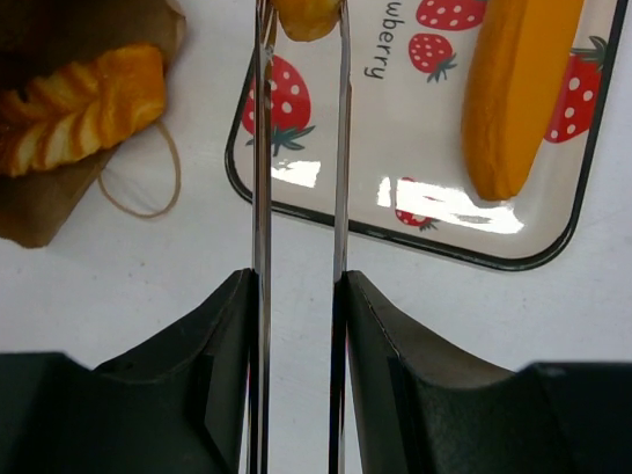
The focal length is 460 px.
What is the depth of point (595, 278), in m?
0.312
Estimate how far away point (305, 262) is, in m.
0.365
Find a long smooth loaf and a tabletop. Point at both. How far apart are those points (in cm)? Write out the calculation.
Long smooth loaf: pixel (526, 57), depth: about 29.1 cm
Tabletop: pixel (96, 289), depth: about 41.0 cm
Gap across the image: about 37.2 cm
Depth gap = 41.0 - 29.1 = 11.9 cm
Straight-line distance = sqrt(gap across the image^2 + depth gap^2) = sqrt(37.2^2 + 11.9^2) = 39.1 cm
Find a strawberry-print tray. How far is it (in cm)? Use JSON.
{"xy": [431, 150], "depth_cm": 34.9}
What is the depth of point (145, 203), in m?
0.408
